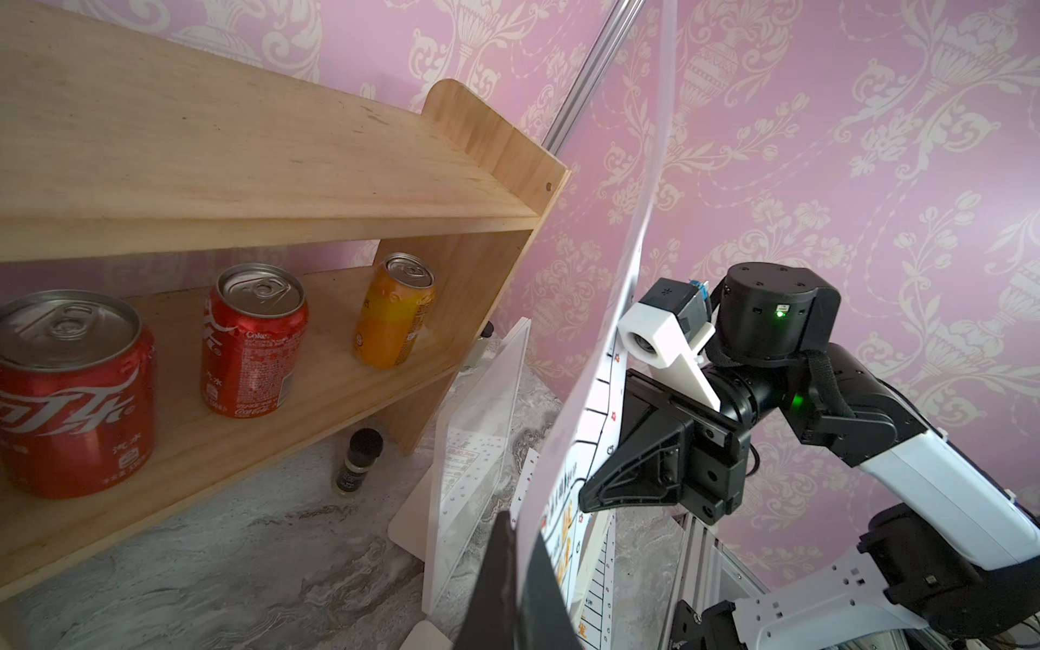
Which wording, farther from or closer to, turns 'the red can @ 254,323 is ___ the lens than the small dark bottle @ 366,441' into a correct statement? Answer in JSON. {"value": "closer to"}
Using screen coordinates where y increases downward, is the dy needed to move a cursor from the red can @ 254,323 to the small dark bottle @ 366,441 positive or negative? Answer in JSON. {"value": "positive"}
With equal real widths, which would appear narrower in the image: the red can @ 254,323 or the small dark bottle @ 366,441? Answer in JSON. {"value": "the small dark bottle"}
